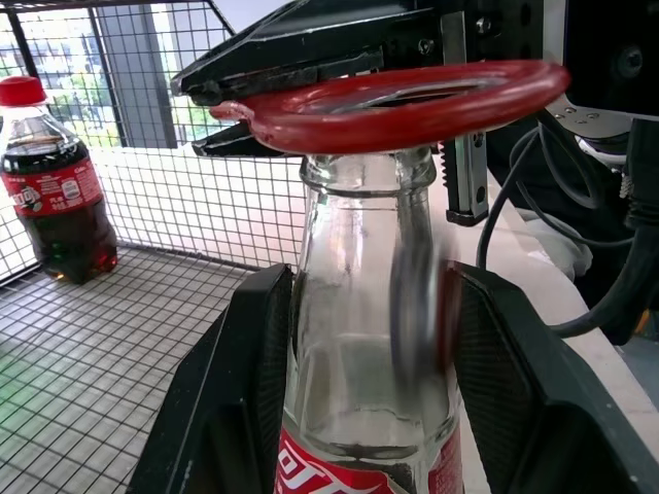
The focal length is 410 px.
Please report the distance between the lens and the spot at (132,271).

13.5 inches.

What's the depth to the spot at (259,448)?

2.5 inches.

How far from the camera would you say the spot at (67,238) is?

12.2 inches.

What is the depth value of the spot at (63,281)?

13.1 inches.

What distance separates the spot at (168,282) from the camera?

12.7 inches.

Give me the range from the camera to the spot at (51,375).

9.4 inches.

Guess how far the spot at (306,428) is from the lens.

3.8 inches.

